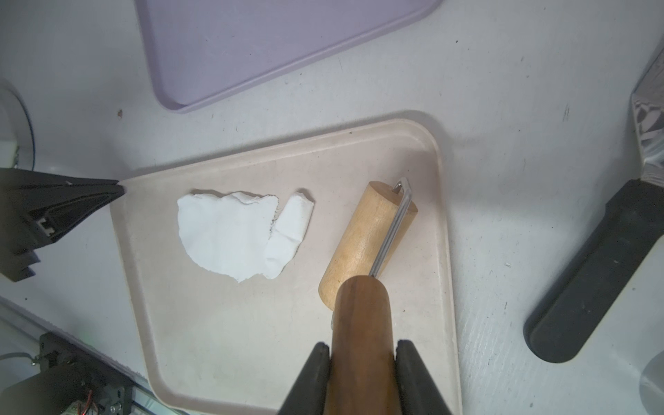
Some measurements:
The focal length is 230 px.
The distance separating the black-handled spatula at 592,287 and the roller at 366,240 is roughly 15.5 centimeters.
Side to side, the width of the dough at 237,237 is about 8.7 centimeters.
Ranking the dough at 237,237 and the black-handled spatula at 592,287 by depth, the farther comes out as the dough.
